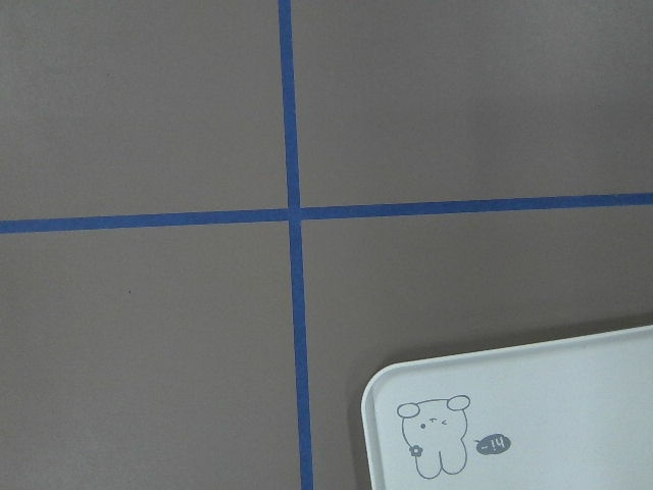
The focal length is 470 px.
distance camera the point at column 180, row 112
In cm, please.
Roughly 38.0 cm from the viewpoint.
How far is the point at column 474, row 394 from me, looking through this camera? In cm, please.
The point at column 474, row 394 sits about 38.3 cm away.
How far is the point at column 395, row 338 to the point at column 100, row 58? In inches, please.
They're about 12.8 in apart.
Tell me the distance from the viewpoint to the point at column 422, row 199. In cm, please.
Close to 38.7 cm.
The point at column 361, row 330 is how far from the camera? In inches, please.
It's roughly 15.1 in from the lens.
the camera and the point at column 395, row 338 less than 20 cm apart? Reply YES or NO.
NO
